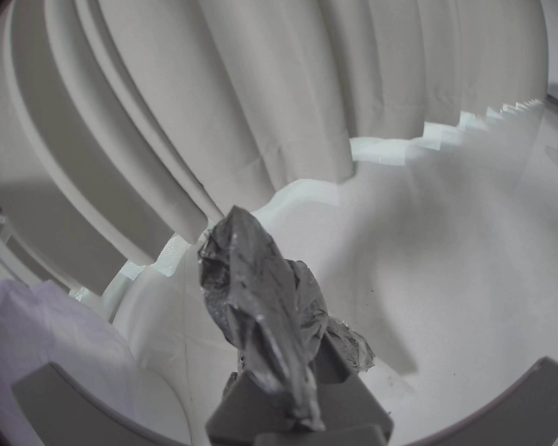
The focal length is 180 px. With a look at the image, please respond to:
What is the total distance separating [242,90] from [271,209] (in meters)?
0.224

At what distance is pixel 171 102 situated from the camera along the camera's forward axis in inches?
7.44

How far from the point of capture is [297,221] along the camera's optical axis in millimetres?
326

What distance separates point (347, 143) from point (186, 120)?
25.2cm

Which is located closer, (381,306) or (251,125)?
(381,306)

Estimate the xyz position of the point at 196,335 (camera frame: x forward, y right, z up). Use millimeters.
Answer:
(234, -128, -168)

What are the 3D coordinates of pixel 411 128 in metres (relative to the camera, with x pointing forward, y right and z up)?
(0.315, 0.298, 0.218)

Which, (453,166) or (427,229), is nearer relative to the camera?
(427,229)

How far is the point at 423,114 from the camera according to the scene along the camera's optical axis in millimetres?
294

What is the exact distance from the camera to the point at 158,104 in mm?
187

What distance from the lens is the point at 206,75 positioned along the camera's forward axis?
0.604 feet

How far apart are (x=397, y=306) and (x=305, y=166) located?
268mm

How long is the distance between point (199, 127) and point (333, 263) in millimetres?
268

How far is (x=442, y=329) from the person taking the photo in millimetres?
132

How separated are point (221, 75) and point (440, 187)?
0.410m

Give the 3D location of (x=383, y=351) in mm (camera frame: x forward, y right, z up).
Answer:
(147, 110, -140)

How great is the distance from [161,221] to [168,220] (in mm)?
100

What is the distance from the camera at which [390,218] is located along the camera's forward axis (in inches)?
10.16

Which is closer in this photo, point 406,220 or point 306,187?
point 406,220

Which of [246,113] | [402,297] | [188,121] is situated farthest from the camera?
[246,113]

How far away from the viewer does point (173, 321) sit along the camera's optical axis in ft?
0.855

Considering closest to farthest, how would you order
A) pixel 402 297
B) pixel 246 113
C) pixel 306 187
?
pixel 402 297 < pixel 246 113 < pixel 306 187

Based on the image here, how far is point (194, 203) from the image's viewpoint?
0.308 metres
